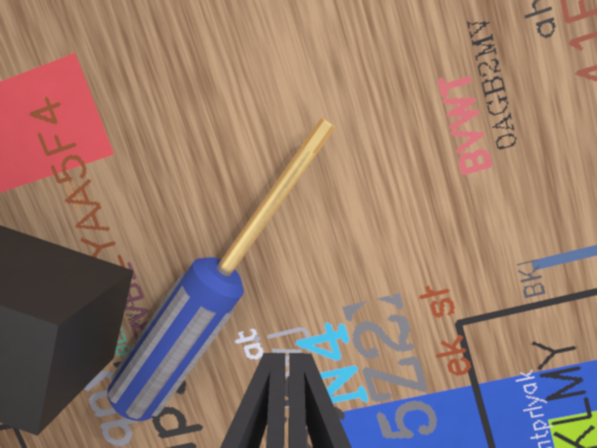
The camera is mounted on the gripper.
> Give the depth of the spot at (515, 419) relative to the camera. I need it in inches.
7.2 in.
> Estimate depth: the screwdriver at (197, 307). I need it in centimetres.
16.5 cm.
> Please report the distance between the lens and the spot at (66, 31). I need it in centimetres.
17.1 cm.
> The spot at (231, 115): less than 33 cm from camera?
Yes.
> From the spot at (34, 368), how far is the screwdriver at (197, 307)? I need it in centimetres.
4.9 cm.
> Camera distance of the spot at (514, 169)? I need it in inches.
6.4 in.
